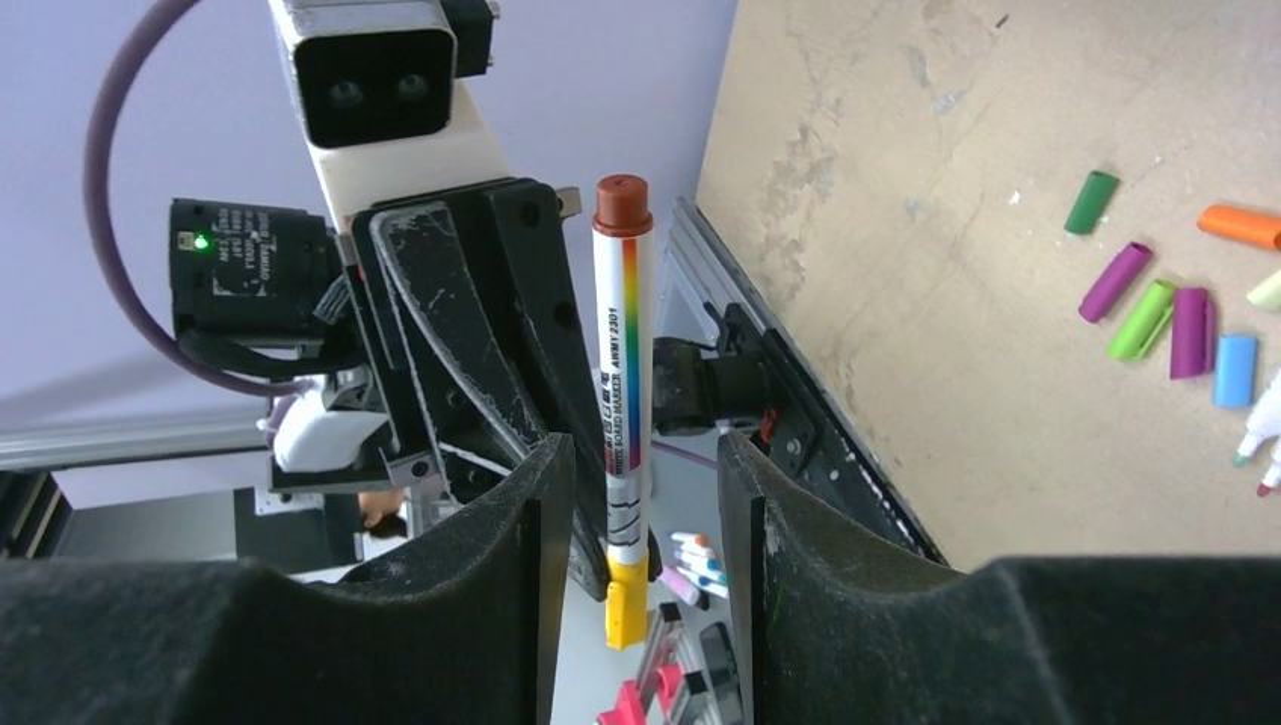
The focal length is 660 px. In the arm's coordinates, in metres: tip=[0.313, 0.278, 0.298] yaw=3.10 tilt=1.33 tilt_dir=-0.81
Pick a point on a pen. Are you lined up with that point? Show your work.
Pen: at (624, 219)
Where the gripper would land, going straight down: (645, 440)
Error right in the picture ≈ 0.035 m, ignoring height (the point only appears left of the landing spot because of the viewpoint)
Error up in the picture ≈ 0.046 m
Picture right, in the arm's axes = (cos(yaw), sin(yaw)) = (cos(3.10), sin(3.10)) = (-0.999, 0.042)
Picture up, in the arm's axes = (-sin(yaw), cos(yaw)) = (-0.042, -0.999)
Move = error right × picture right + error up × picture up = 0.035 × (-0.999, 0.042) + 0.046 × (-0.042, -0.999) = (-0.037, -0.044) m
Goal = tip + move = (0.313, 0.278) + (-0.037, -0.044) = (0.276, 0.234) m
Length of the move = √((-0.037)² + (-0.044)²) = 0.057 m
Lined up (within 0.02 m)? 0.057 ≥ 0.02, so no
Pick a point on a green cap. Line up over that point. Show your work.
Green cap: at (1145, 323)
Where the gripper would land, going straight down: (645, 440)
Error right in the picture ≈ -0.075 m, ignoring height (the point only appears right of the landing spot because of the viewpoint)
Error up in the picture ≈ 0.013 m
Picture right, in the arm's axes = (cos(yaw), sin(yaw)) = (cos(3.10), sin(3.10)) = (-0.999, 0.042)
Picture up, in the arm's axes = (-sin(yaw), cos(yaw)) = (-0.042, -0.999)
Move = error right × picture right + error up × picture up = -0.075 × (-0.999, 0.042) + 0.013 × (-0.042, -0.999) = (0.074, -0.016) m
Goal = tip + move = (0.313, 0.278) + (0.074, -0.016) = (0.387, 0.262) m
Length of the move = √(0.074² + (-0.016)²) = 0.076 m
Lined up already (within 0.02 m)? 0.076 ≥ 0.02, so no
